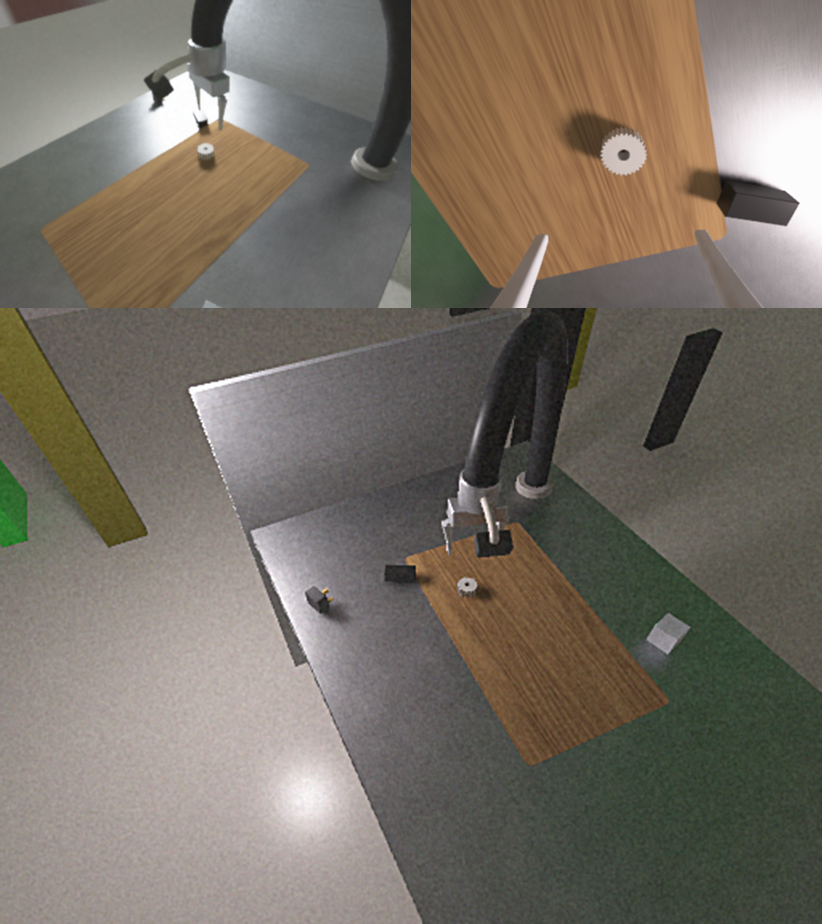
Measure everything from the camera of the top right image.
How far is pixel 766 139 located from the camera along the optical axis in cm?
22.1

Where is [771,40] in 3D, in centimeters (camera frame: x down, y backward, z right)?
(-9.1, -18.5, 12.4)

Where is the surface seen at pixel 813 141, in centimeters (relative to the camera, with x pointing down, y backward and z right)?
(-1.2, -22.2, 18.5)

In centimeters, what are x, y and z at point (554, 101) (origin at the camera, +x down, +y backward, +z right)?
(-4.6, -20.3, -5.3)

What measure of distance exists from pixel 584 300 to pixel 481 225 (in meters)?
0.162

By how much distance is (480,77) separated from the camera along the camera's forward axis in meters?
0.194

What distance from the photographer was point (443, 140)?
21.7 centimetres

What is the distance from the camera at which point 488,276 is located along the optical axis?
0.957ft

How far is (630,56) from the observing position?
188 mm

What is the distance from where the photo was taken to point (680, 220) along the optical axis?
10.22 inches

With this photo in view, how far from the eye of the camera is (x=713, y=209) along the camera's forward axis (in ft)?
0.832

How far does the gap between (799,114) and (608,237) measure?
8.77 inches

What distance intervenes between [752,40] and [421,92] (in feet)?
0.909

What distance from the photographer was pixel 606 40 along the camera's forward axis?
18.3 cm

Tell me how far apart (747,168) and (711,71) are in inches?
4.12

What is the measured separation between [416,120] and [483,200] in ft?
0.309

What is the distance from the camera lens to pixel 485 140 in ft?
0.714
